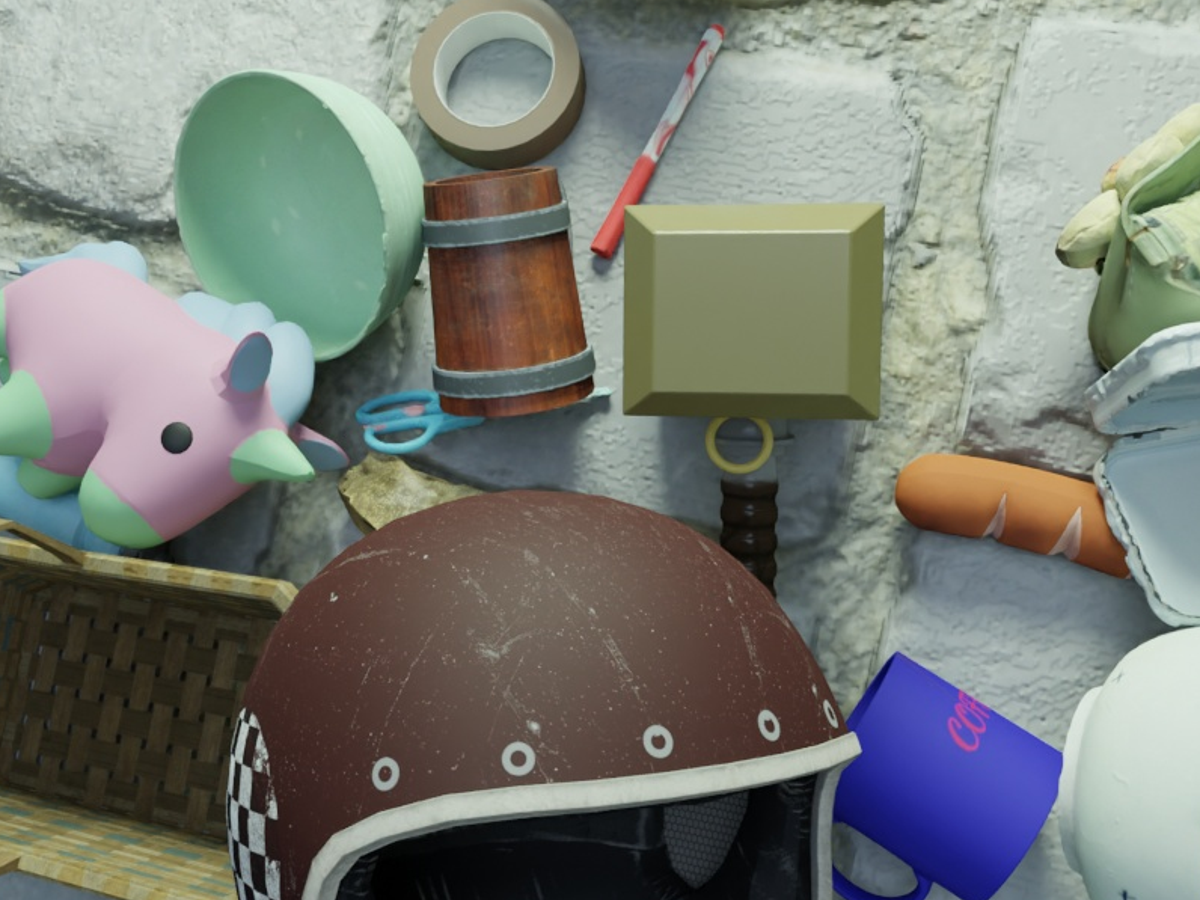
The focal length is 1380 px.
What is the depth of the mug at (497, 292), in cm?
69.9
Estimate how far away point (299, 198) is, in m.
0.69
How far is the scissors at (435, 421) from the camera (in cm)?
72.5
